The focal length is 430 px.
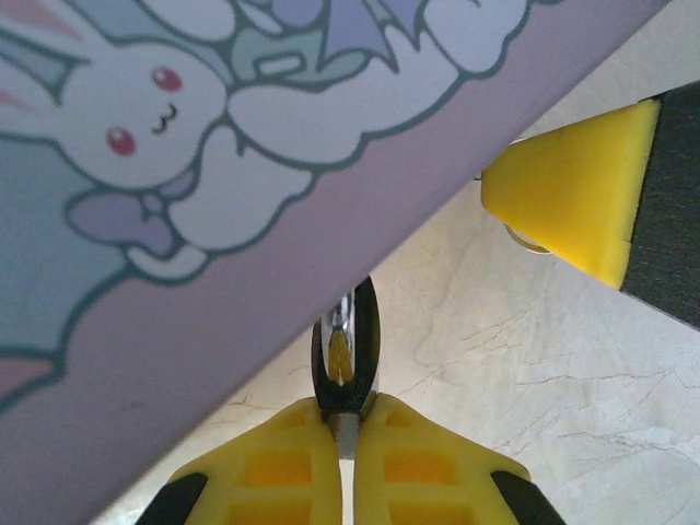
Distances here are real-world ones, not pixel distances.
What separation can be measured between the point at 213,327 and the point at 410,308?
0.337ft

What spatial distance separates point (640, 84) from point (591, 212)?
0.517ft

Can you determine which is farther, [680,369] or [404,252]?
[680,369]

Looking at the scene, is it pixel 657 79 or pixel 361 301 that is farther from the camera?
pixel 657 79

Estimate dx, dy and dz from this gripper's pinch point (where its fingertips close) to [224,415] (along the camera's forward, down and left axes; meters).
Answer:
(0.021, 0.005, 0.032)

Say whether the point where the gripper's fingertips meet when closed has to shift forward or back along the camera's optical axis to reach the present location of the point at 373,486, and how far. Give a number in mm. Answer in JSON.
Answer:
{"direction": "back", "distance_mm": 33}

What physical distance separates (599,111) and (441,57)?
16.9cm

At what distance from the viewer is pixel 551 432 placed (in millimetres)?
169

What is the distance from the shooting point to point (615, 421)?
186 mm

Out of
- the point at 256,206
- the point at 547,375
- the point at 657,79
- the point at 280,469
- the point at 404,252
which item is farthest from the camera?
the point at 657,79

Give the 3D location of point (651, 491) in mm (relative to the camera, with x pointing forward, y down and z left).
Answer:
(199, 106, -144)

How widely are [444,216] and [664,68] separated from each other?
151 mm

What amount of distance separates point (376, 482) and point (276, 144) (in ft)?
0.156

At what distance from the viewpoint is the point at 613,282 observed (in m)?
0.082

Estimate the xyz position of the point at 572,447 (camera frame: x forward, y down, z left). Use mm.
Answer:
(174, 75, -94)

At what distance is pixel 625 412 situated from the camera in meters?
0.190

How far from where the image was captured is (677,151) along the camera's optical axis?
7.2 centimetres

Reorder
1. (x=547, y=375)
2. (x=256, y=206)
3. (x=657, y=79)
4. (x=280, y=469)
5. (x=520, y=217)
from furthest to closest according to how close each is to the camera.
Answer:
(x=657, y=79)
(x=547, y=375)
(x=520, y=217)
(x=280, y=469)
(x=256, y=206)

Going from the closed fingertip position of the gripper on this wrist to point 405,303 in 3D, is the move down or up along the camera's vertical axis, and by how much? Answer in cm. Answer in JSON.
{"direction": "up", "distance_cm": 2.3}

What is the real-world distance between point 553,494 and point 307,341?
0.126m

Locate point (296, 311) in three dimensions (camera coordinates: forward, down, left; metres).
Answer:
(0.045, 0.005, 0.005)

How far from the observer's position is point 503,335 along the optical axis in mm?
157

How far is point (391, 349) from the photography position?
13.6cm

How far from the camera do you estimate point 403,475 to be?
70 millimetres

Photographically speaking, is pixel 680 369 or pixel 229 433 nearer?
pixel 229 433

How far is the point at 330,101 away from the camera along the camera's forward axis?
0.045 m

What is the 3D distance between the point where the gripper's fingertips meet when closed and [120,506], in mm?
61
